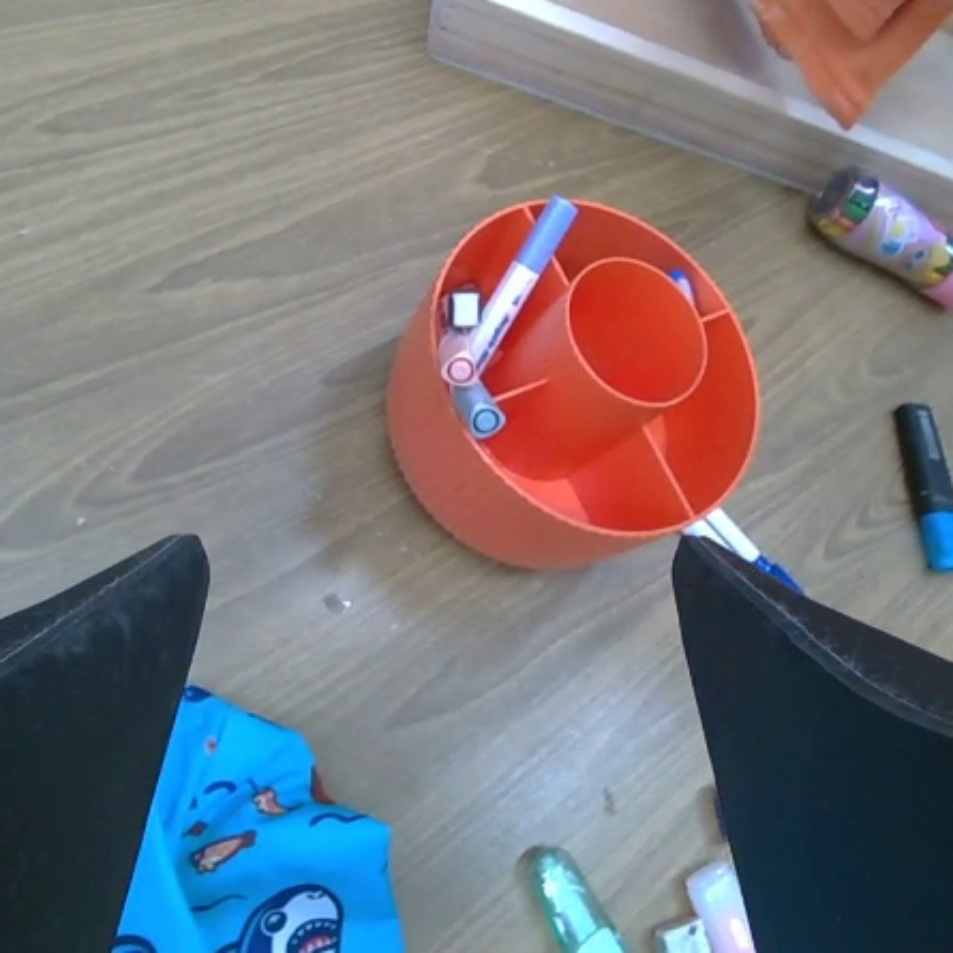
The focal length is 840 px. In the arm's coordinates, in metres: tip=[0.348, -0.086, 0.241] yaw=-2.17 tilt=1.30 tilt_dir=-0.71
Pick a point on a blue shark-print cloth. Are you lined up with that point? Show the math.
Blue shark-print cloth: pixel (255, 866)
Going straight down, the gripper lands at: (268, 697)
Gap right in the picture ≈ -0.003 m
Gap up in the picture ≈ -0.061 m
Picture right, in the arm's axes = (cos(yaw), sin(yaw)) = (cos(-2.17), sin(-2.17)) = (-0.564, -0.826)
Picture up, in the arm's axes = (-sin(yaw), cos(yaw)) = (0.826, -0.564)
Move = gap right × picture right + gap up × picture up = -0.003 × (-0.564, -0.826) + (-0.061) × (0.826, -0.564) = (-0.049, 0.037) m
New position = tip + move = (0.348, -0.086) + (-0.049, 0.037) = (0.299, -0.049) m
Length of the move = √((-0.049)² + 0.037²) = 0.061 m
Lined up (within 0.02 m)? 0.061 ≥ 0.02, so no
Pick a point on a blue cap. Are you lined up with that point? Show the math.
Blue cap: pixel (941, 530)
Going straight down, the gripper lands at: (268, 697)
Gap right in the picture ≈ 0.379 m
Gap up in the picture ≈ 0.105 m
Picture right, in the arm's axes = (cos(yaw), sin(yaw)) = (cos(-2.17), sin(-2.17)) = (-0.564, -0.826)
Picture up, in the arm's axes = (-sin(yaw), cos(yaw)) = (0.826, -0.564)
Move = gap right × picture right + gap up × picture up = 0.379 × (-0.564, -0.826) + 0.105 × (0.826, -0.564) = (-0.127, -0.372) m
New position = tip + move = (0.348, -0.086) + (-0.127, -0.372) = (0.221, -0.458) m
Length of the move = √((-0.127)² + (-0.372)²) = 0.393 m
Lined up (within 0.02 m)? 0.393 ≥ 0.02, so no
